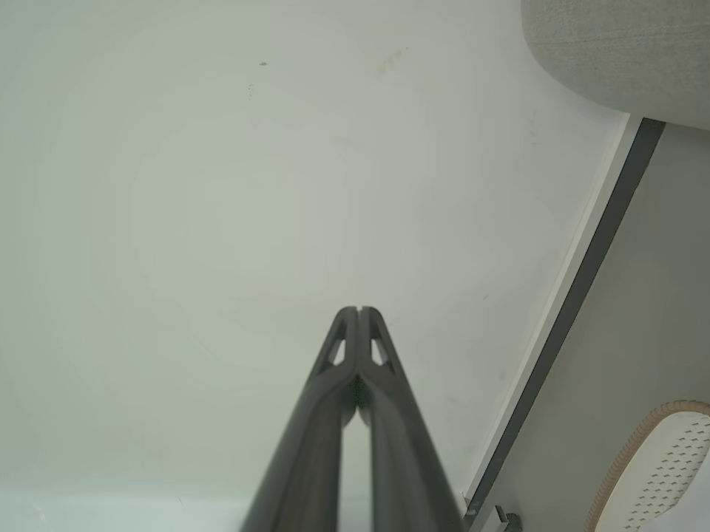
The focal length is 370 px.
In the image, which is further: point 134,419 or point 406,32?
point 134,419

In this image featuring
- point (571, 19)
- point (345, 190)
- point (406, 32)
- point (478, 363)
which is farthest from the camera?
point (478, 363)

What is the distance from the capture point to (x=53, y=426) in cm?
76.8

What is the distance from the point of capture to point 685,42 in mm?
190

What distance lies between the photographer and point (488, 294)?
0.67m

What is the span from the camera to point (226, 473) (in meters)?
0.88

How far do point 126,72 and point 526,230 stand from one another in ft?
2.07

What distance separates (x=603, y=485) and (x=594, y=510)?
0.04m

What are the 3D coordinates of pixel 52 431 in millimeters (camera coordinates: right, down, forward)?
(-684, 371, 776)

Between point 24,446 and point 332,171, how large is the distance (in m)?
0.96

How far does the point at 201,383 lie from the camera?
73.5cm

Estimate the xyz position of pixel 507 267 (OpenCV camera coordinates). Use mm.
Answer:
(275, 3, 646)

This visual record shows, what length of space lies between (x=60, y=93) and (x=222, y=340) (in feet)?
1.46

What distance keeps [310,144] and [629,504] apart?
2.098ft

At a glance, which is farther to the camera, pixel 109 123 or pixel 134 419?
pixel 134 419

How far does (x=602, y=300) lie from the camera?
634 millimetres

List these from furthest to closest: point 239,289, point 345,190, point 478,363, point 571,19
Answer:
point 478,363 > point 239,289 > point 345,190 > point 571,19

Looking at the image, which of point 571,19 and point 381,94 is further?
point 381,94

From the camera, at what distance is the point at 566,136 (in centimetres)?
54.6

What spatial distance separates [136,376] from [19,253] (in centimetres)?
29.7

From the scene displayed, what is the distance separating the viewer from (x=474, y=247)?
2.044 ft

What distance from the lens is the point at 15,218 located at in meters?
0.56

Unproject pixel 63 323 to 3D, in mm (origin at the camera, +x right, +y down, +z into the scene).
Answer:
(-531, 104, 651)
